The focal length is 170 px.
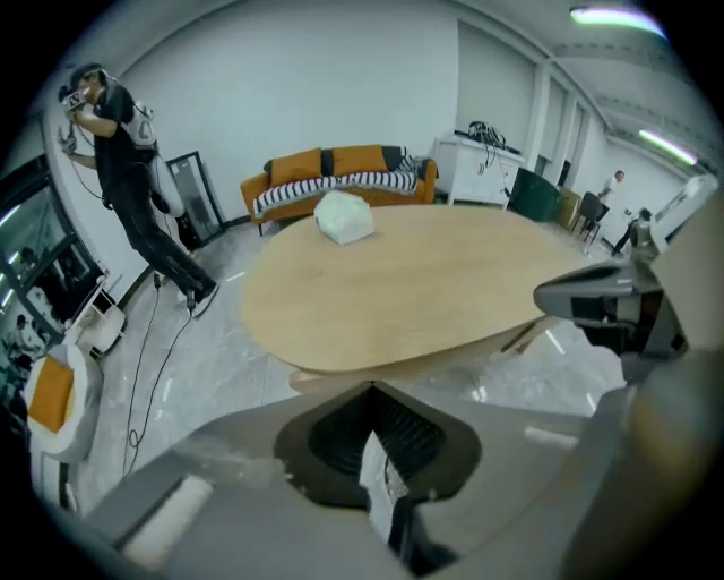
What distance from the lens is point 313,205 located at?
1.304 meters

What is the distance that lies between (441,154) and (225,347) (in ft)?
8.002

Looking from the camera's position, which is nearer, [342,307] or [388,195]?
[342,307]

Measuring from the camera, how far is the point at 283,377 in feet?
1.910

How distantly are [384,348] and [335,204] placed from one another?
0.311 metres

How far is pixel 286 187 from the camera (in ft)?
4.086

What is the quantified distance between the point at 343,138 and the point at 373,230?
1.762 meters

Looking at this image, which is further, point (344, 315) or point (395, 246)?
point (395, 246)

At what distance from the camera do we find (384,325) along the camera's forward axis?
21.8cm

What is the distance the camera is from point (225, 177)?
1.353m

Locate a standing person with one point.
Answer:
(123, 148)

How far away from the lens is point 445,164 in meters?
1.461

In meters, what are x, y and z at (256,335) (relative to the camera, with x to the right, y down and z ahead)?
(-0.153, 0.057, 0.209)

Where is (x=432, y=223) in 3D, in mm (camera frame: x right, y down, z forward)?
(180, -194, 428)

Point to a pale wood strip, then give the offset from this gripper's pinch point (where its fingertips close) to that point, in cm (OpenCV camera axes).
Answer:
(321, 377), offset (-6.3, 5.0, 8.5)

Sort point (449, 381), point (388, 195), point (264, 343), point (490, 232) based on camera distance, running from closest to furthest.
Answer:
point (264, 343)
point (490, 232)
point (449, 381)
point (388, 195)

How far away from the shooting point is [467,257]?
1.041 feet

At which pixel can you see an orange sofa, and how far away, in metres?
(338,172), 1.391 metres

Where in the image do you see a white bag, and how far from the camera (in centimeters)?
(343,215), 33.3 centimeters

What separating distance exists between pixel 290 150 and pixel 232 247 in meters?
1.155

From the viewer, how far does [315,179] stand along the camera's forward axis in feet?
4.330
